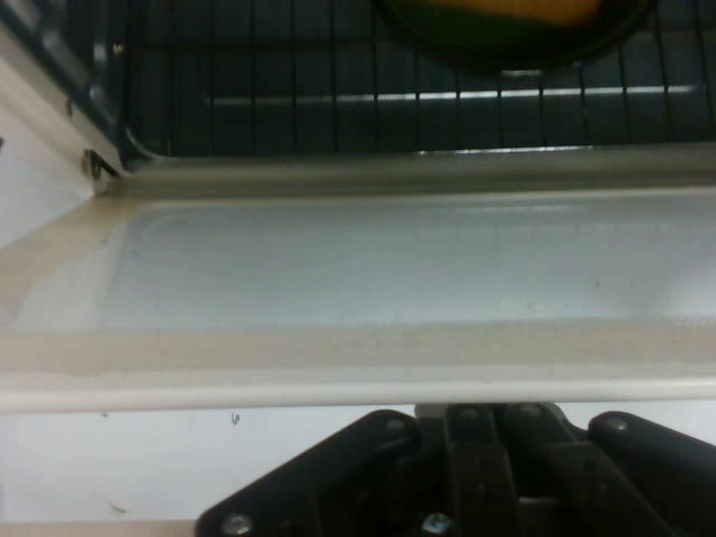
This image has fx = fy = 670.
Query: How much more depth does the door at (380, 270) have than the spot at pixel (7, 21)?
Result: About 15.3 cm.
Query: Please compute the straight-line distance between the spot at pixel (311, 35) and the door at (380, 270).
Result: It's about 15.0 cm.
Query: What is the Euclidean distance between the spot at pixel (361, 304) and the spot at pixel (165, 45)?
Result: approx 19.4 cm
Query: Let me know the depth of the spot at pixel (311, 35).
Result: Roughly 41.5 cm.
